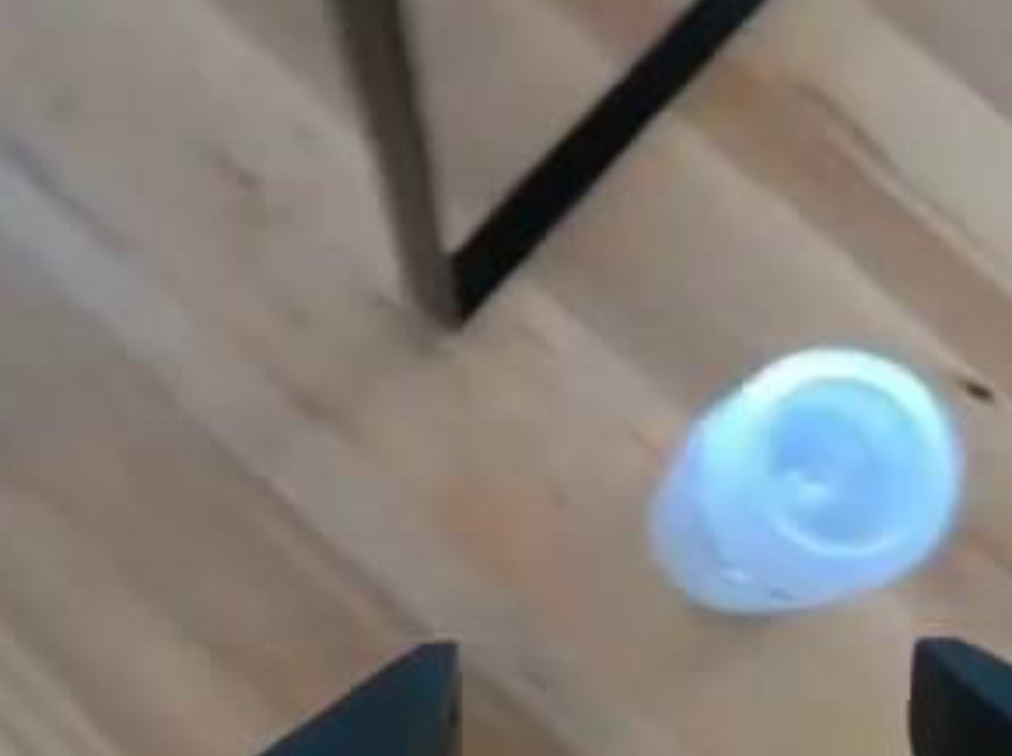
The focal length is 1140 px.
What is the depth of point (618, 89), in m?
0.217
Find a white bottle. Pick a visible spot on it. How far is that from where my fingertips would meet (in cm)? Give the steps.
Where the fingertips would meet: pixel (708, 685), depth ~ 10.9 cm
White bottle: pixel (814, 488), depth ~ 14.5 cm
Forward = object depth - fingertip depth = 14.5 - 10.9 = 3.6 cm
Right of the fingertips ~ 1.7 cm
Down from the fingertips ~ -1.9 cm
Distance = sqrt(forward**2 + right**2 + down**2) = sqrt(3.6**2 + 1.7**2 + (-1.9)**2) = 4.4 cm
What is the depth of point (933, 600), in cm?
21.1
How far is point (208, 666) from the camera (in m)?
0.194
